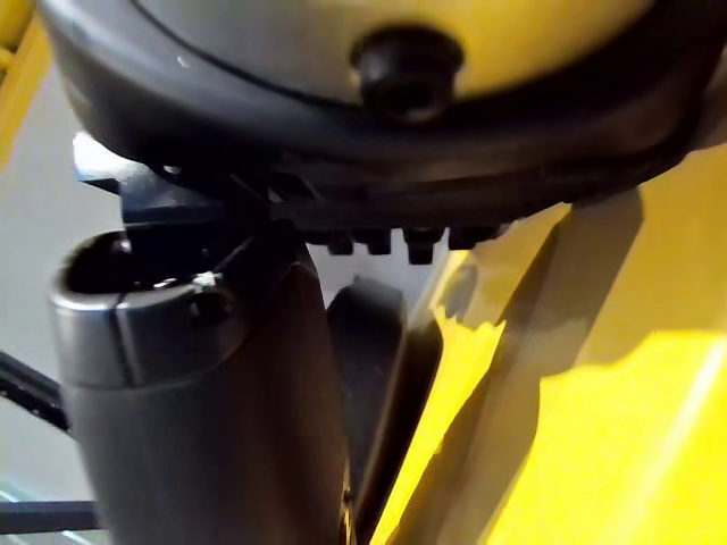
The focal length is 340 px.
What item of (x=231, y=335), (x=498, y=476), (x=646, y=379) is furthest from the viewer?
(x=498, y=476)

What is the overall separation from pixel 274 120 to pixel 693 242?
0.285ft

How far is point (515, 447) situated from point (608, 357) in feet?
0.11

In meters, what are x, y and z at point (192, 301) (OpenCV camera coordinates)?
(-0.021, 0.003, 0.042)

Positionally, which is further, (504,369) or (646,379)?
(504,369)

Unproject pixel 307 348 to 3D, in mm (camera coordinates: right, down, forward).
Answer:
(-14, 15, 75)

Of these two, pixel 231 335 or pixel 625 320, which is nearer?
pixel 231 335

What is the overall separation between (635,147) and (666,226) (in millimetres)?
30

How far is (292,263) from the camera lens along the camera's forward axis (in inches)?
2.81

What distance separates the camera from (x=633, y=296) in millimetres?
79

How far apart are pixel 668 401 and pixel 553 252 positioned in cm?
5.0

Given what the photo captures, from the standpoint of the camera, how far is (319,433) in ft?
0.25

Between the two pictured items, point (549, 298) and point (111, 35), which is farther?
point (549, 298)

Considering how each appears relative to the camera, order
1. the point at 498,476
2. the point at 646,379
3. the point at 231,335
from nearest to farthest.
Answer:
the point at 231,335 < the point at 646,379 < the point at 498,476

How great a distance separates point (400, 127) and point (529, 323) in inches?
2.82

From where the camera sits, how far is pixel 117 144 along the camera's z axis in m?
0.06

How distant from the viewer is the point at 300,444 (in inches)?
2.74

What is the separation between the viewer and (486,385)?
11.8 cm

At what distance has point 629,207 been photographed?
9.3 cm

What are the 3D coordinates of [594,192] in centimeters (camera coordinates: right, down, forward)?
(4.6, -1.8, 7.0)

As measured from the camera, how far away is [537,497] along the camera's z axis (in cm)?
7.8

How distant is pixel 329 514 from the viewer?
80mm

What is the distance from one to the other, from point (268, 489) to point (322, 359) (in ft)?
0.09
